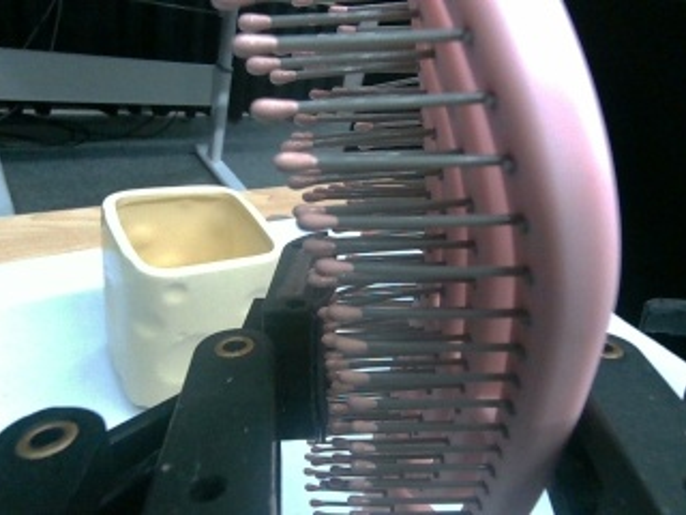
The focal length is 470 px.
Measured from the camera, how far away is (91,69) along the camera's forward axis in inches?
58.98

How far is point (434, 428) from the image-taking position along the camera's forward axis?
2.84 inches

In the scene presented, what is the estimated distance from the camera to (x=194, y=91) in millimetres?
1744

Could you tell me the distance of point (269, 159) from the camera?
211.2 centimetres

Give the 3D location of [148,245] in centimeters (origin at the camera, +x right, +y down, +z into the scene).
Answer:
(-12.1, -0.7, 29.2)

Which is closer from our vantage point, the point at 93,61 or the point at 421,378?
the point at 421,378

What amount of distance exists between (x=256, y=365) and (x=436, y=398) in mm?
28

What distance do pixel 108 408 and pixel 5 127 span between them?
1921mm

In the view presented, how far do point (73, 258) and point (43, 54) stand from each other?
1.38 metres

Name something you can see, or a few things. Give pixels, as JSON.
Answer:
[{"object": "bristles", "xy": [397, 226]}]

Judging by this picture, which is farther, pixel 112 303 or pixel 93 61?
pixel 93 61

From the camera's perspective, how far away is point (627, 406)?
0.06 m

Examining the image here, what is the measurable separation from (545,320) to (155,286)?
199 mm

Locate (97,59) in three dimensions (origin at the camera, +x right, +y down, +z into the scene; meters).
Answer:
(-0.784, -0.634, 1.487)

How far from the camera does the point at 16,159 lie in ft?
5.20

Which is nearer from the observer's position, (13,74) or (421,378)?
(421,378)

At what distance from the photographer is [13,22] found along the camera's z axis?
1421mm

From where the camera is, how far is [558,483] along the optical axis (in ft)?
0.23
